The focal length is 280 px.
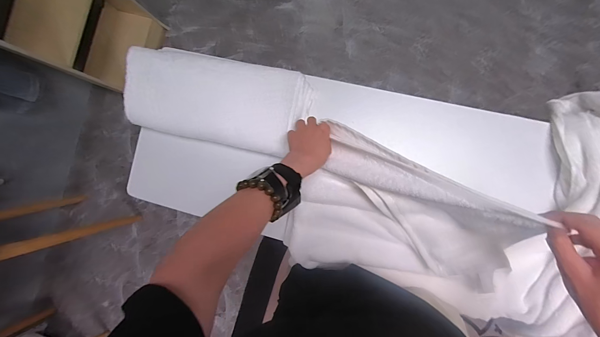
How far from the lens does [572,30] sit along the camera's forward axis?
1267 millimetres

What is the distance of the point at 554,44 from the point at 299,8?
3.985ft

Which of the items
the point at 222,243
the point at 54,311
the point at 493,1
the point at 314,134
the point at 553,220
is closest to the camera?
the point at 222,243

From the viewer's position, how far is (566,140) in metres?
0.555

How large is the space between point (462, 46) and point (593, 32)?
0.550 m

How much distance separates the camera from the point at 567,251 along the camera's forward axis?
32.6 centimetres

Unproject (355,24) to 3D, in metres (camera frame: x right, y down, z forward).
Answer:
(0.278, -0.725, 1.386)

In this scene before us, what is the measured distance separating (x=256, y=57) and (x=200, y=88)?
90.2 centimetres

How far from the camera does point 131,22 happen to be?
137.2cm

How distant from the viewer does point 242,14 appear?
4.789 feet

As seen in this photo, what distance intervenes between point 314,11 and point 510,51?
37.99 inches

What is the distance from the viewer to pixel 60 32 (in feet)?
3.564

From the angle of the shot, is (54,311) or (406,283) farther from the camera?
(54,311)

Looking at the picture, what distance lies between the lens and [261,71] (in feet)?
1.936

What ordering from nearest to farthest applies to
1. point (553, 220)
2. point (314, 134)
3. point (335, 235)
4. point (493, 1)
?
point (553, 220) < point (314, 134) < point (335, 235) < point (493, 1)

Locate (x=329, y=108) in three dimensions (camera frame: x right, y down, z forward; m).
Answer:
(0.069, -0.142, 0.653)

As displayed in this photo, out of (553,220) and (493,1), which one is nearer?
(553,220)

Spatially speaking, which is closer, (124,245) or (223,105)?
(223,105)

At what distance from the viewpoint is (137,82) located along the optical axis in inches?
24.85

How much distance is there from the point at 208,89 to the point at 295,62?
0.910 meters

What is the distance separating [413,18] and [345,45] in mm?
348

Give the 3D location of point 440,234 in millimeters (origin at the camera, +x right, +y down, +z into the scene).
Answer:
(262, 123, 513)

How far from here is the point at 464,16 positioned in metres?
1.343
